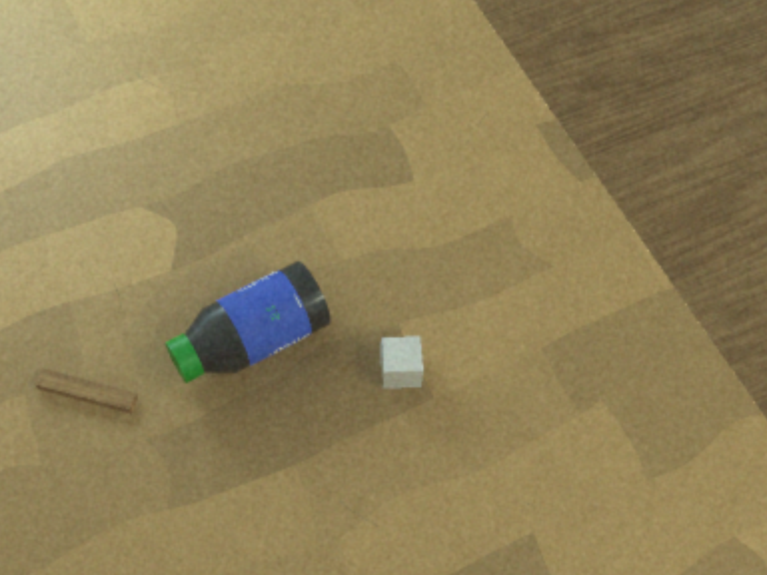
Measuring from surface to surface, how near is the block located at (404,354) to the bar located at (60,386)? 16 centimetres.
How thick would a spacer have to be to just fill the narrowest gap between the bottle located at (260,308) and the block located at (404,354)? 4 centimetres.
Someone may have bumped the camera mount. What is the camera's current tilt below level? 60°.
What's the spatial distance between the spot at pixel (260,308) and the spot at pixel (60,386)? 14 centimetres.
